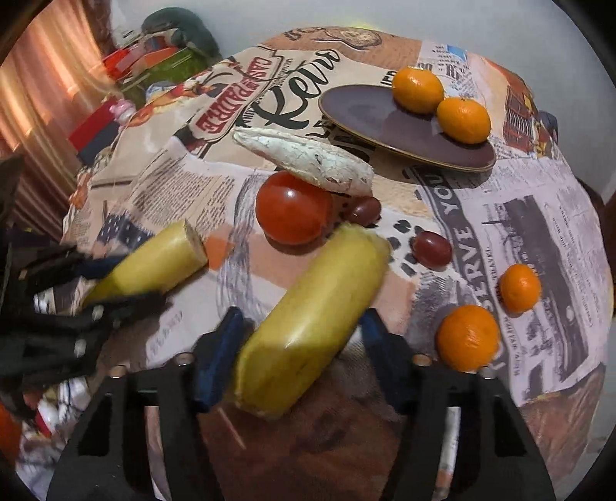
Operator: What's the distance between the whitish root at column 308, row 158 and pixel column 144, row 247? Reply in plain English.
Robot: Straight-line distance, the whitish root at column 308, row 158 to pixel column 144, row 247: 11.8 cm.
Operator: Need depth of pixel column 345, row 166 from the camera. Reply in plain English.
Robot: Along the camera's viewing axis, pixel column 345, row 166 is 12.2 cm out.
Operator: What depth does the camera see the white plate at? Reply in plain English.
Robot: No white plate in view, so I can't say.
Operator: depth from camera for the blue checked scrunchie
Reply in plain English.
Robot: No blue checked scrunchie in view, so I can't say.
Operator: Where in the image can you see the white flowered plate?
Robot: I can't answer that: there isn't a white flowered plate in the photo.
